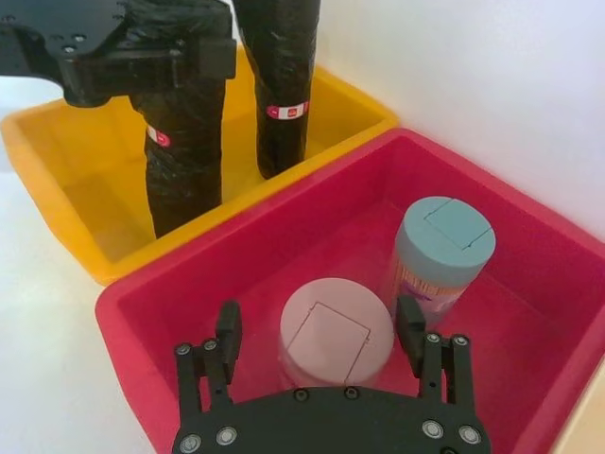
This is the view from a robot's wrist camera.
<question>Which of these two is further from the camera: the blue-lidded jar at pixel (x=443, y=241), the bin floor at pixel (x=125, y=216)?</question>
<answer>The bin floor</answer>
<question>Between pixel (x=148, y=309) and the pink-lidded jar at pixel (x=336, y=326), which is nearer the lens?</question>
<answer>The pink-lidded jar at pixel (x=336, y=326)</answer>
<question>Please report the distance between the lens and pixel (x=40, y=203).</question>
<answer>8.4 in</answer>
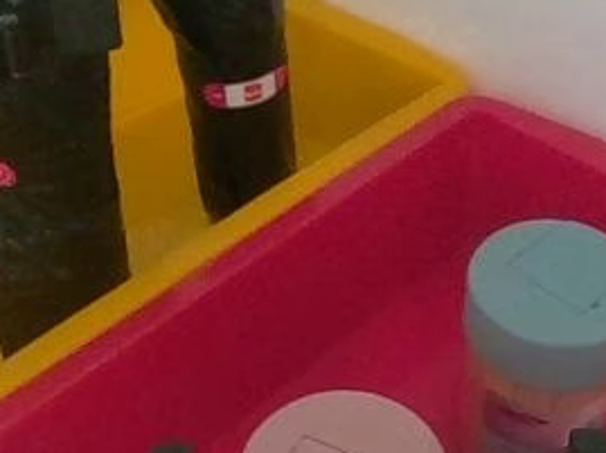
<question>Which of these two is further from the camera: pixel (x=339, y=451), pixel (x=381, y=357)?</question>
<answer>Pixel (x=381, y=357)</answer>
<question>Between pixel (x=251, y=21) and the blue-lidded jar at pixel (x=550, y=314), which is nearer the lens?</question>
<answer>The blue-lidded jar at pixel (x=550, y=314)</answer>
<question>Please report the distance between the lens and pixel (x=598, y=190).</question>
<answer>12.0 in</answer>
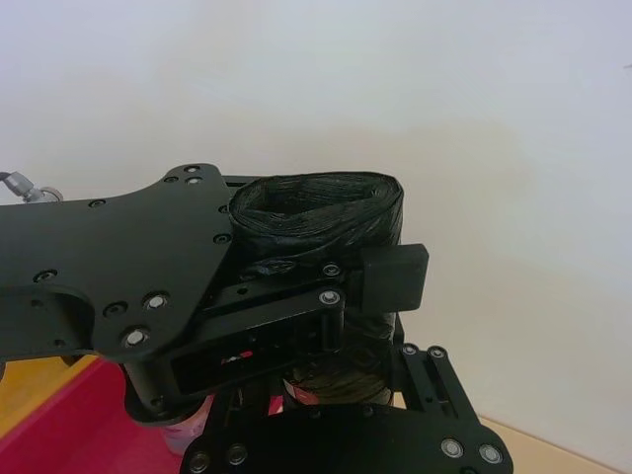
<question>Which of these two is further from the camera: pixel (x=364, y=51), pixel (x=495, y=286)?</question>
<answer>Pixel (x=495, y=286)</answer>
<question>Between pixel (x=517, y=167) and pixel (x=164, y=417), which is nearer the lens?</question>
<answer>Pixel (x=164, y=417)</answer>
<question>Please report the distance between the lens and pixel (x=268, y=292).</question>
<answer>4.1 in</answer>
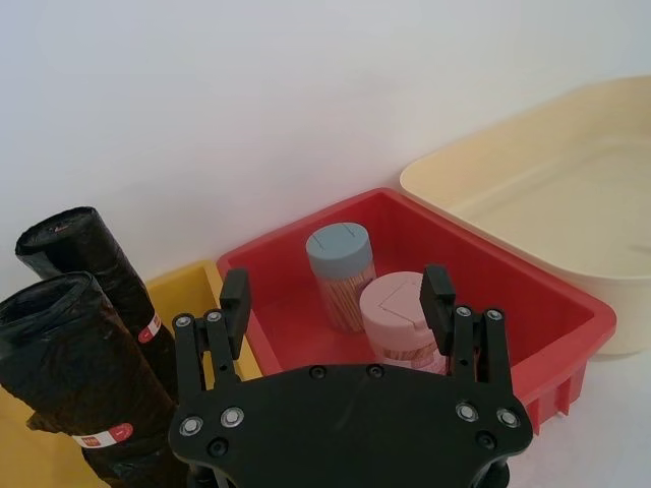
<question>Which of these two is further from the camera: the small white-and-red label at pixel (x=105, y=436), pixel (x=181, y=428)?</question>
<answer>The small white-and-red label at pixel (x=105, y=436)</answer>
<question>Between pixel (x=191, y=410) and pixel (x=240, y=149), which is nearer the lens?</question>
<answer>Pixel (x=191, y=410)</answer>
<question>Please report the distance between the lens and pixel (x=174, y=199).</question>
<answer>13.5 in</answer>
